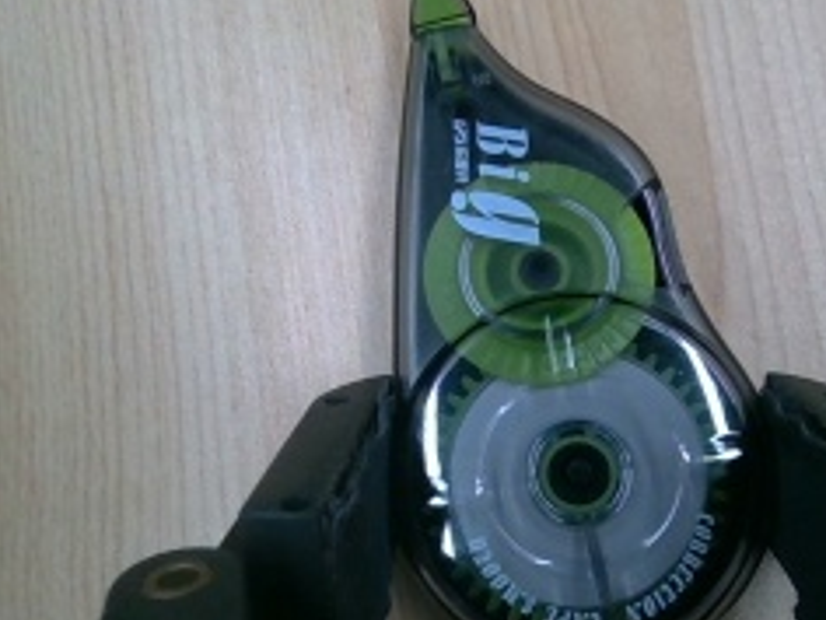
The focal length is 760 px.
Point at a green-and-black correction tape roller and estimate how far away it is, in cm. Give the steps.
Location: (582, 527)
Endpoints: (399, 314), (697, 308)
Apparent size = sqrt((697 - 399)**2 + (314 - 308)**2) = 298 px
Physical size ~ 3.5 cm
Distance = focal length * physical size / apparent size = 760 * 3.5 / 298 = 8.9 cm
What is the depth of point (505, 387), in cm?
8.5
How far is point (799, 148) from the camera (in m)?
0.118
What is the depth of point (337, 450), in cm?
7.6
